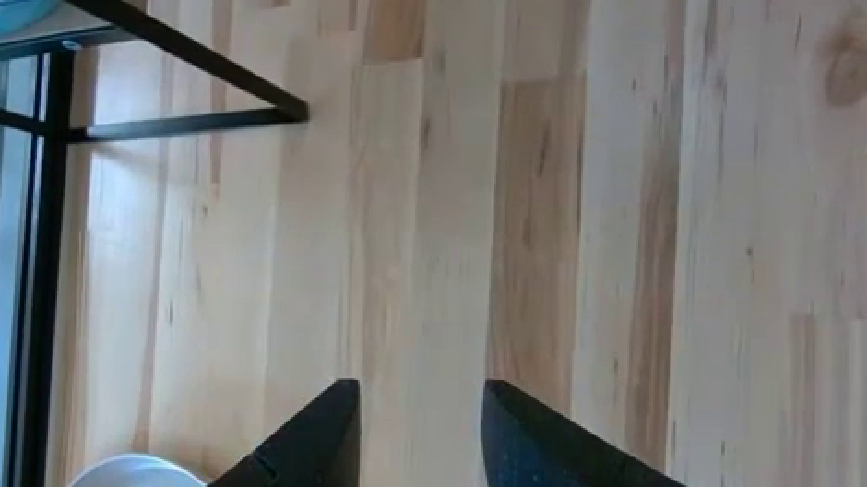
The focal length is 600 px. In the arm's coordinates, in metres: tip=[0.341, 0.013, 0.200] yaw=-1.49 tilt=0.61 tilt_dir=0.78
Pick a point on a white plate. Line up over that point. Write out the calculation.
White plate: pixel (135, 486)
Spot straight below the gripper: (566, 380)
Gap right in the picture ≈ -0.277 m
Gap up in the picture ≈ -0.072 m
Picture right, in the arm's axes = (cos(yaw), sin(yaw)) = (cos(-1.49), sin(-1.49)) = (0.081, -0.997)
Picture up, in the arm's axes = (-sin(yaw), cos(yaw)) = (0.997, 0.081)
Move = gap right · picture right + gap up · picture up = -0.277 · (0.081, -0.997) + (-0.072) · (0.997, 0.081) = (-0.094, 0.270) m
Target = tip + move = (0.341, 0.013) + (-0.094, 0.270) = (0.247, 0.283) m
Distance to move = √((-0.094)² + 0.270²) = 0.286 m
Lined up before moving (within 0.02 m)? 0.286 ≥ 0.02, so no
